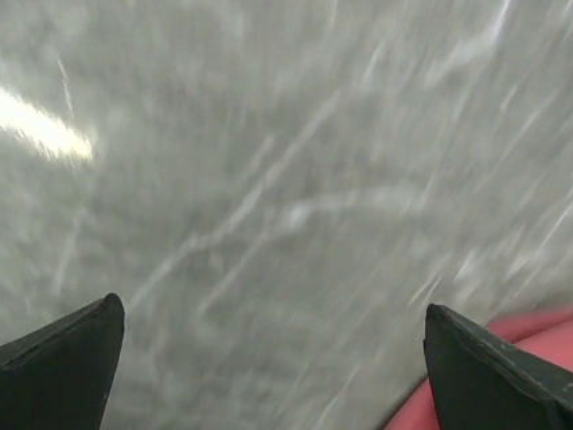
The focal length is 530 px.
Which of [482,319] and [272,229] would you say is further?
[482,319]

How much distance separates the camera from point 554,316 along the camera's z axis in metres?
0.393

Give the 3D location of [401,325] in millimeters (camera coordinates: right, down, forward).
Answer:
(75, 73, 338)

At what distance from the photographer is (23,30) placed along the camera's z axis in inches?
9.87

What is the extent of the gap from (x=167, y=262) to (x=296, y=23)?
155 mm

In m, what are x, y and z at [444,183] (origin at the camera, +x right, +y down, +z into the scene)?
(0.106, -0.021, 0.354)

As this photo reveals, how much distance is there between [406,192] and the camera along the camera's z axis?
0.341m

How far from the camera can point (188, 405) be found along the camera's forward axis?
28.0cm

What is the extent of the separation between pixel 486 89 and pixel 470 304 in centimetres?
15.0

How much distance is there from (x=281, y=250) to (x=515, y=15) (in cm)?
24.6

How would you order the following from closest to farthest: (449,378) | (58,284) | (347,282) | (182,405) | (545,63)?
(449,378)
(58,284)
(182,405)
(347,282)
(545,63)

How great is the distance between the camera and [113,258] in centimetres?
26.6

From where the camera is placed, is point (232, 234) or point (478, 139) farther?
point (478, 139)

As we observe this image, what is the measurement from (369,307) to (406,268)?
37 mm

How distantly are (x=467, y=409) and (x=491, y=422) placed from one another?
1.4cm

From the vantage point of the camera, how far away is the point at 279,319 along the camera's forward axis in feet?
0.993

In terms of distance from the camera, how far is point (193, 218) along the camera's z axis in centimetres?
28.3

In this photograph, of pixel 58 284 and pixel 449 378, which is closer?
pixel 449 378

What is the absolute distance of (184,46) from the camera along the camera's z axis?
0.926ft

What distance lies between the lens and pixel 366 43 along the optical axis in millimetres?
329

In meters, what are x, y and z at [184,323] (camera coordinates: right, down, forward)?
(-0.054, 0.058, 0.280)

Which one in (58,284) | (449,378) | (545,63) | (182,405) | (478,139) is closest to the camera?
(449,378)

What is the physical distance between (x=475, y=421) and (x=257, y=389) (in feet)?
0.684
